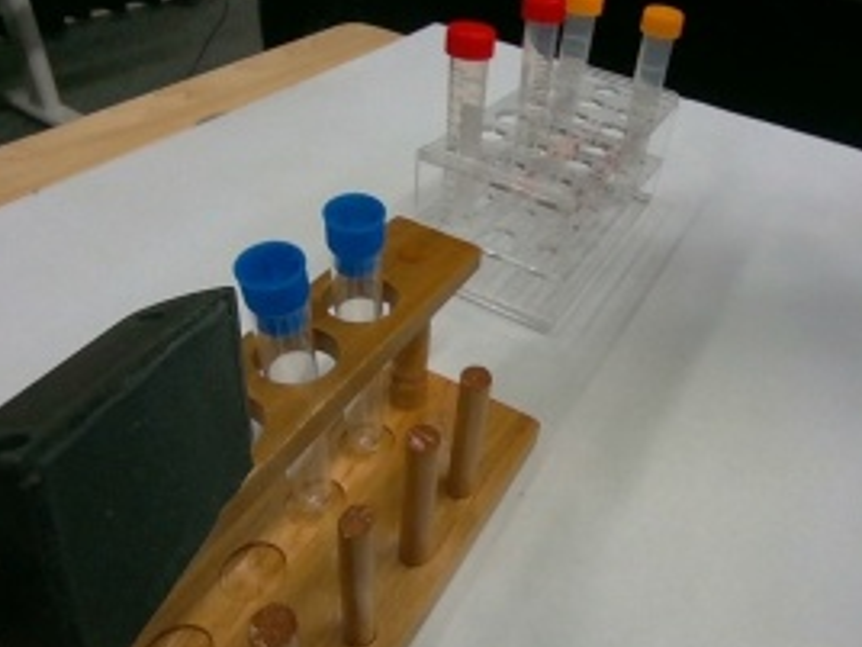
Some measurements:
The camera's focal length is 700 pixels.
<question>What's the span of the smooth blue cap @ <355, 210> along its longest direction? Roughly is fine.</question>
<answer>2cm.</answer>
